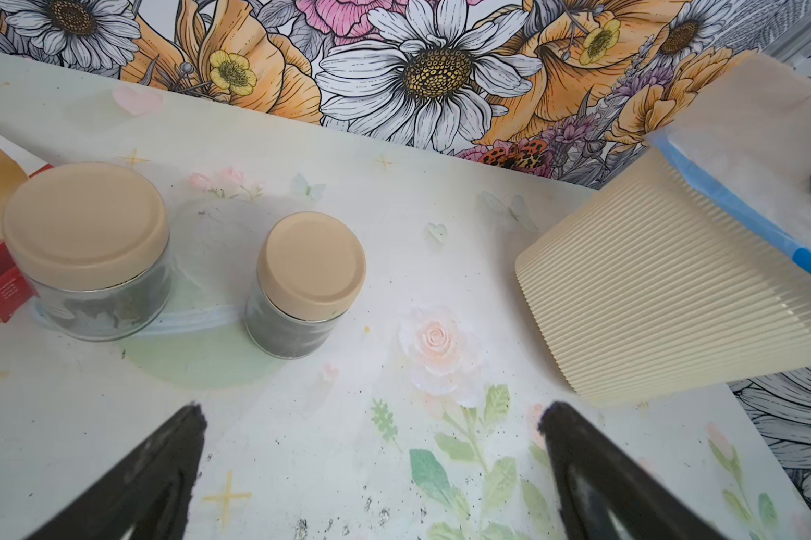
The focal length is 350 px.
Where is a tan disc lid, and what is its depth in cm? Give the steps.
Pixel: (311, 260)
Opposite edges: (263, 245), (360, 288)
Apparent size = √((360 − 263)² + (288 − 245)²) = 106 px
Physical size ≈ 7.7 cm
Distance from the camera = focal length × physical size / apparent size = 350 × 7.7 / 106 = 25.4 cm
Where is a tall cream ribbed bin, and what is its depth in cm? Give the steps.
Pixel: (669, 304)
Opposite edges: (581, 394), (767, 243)
Apparent size = √((767 − 581)² + (394 − 243)²) = 240 px
Physical size ≈ 22.5 cm
Distance from the camera = focal length × physical size / apparent size = 350 × 22.5 / 240 = 32.8 cm
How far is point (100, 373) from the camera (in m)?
0.264
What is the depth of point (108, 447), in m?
0.242
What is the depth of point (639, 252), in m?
0.347
